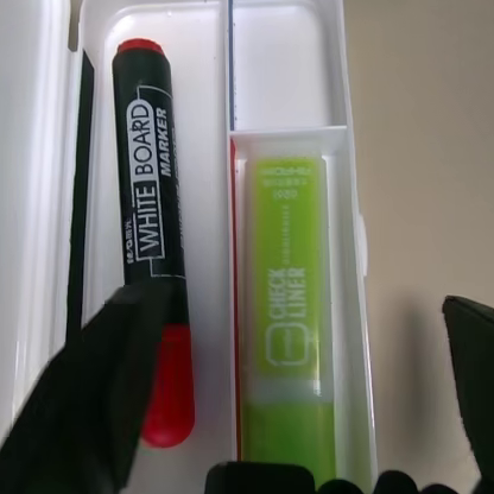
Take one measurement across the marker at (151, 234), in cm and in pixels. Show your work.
Physical size ≈ 12.6 cm
Edges: (137, 39), (168, 446)
Size in pixels = √((168 − 137)² + (446 − 39)²) = 408 px
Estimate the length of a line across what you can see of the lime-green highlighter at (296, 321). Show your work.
Physical size ≈ 2.3 cm
Edges: (247, 323), (329, 320)
Size in pixels = √((329 − 247)² + (323 − 320)²) = 82 px
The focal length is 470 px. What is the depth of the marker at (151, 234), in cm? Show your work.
Distance = focal length × physical size ÷ size in pixels = 470 × 12.6 ÷ 408 = 14.5 cm
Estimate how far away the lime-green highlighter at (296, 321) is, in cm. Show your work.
Distance = focal length × physical size ÷ size in pixels = 470 × 2.3 ÷ 82 = 13.2 cm
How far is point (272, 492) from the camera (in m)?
0.061
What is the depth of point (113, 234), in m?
0.146
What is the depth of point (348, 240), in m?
0.146
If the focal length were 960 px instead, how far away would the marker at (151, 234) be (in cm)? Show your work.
Distance = focal length × physical size ÷ size in pixels = 960 × 12.6 ÷ 408 = 29.6 cm
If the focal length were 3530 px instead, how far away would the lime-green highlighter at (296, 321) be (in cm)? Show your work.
Distance = focal length × physical size ÷ size in pixels = 3530 × 2.3 ÷ 82 = 99.0 cm
